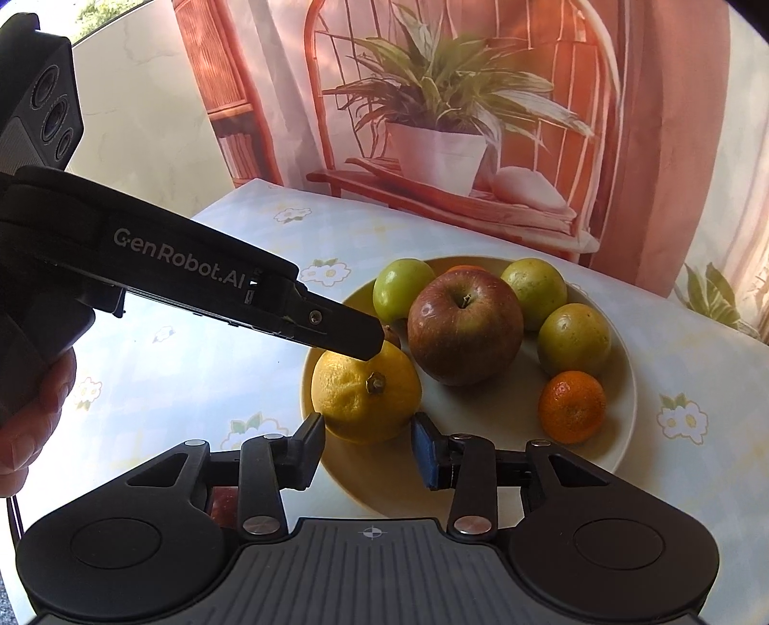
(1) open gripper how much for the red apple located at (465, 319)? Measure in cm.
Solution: It's about 6.1cm across.
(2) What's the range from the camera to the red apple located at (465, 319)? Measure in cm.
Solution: 17.1cm from the camera.
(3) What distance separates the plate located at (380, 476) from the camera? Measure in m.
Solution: Depth: 0.173m.
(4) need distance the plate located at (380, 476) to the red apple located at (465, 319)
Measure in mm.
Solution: Straight line: 89mm.
